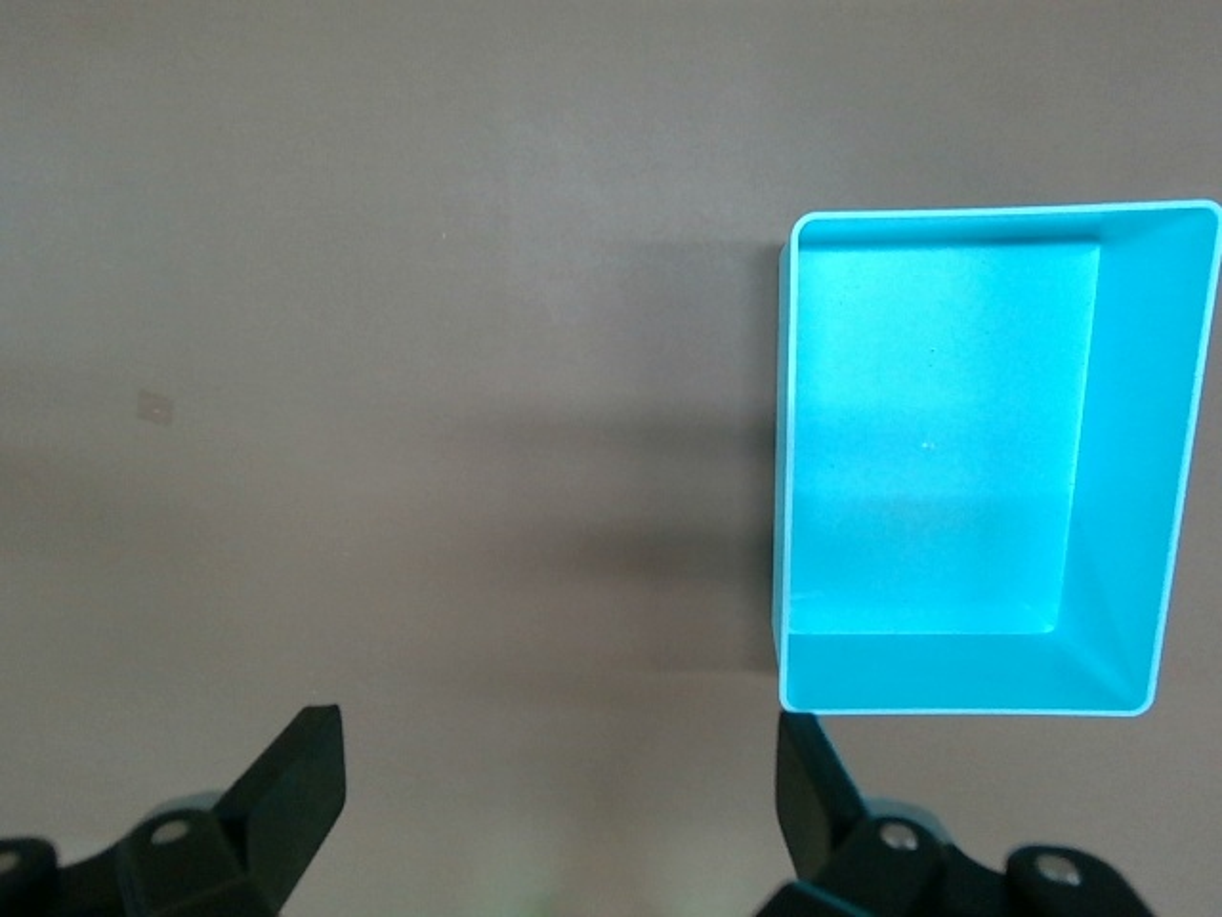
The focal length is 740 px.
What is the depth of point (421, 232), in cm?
53.6
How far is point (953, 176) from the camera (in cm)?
50.6
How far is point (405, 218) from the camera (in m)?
0.53
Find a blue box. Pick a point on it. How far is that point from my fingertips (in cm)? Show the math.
Where the fingertips would meet: at (567, 730), depth ≈ 16.4 cm
Blue box: at (995, 367), depth ≈ 53.4 cm
Forward = object depth - fingertip depth = 53.4 - 16.4 = 37.0 cm
Right of the fingertips ≈ 28.7 cm
Down from the fingertips ≈ -12.8 cm
Distance = √(forward² + right² + down²) = √(37.0² + 28.7² + (-12.8)²) = 48.5 cm
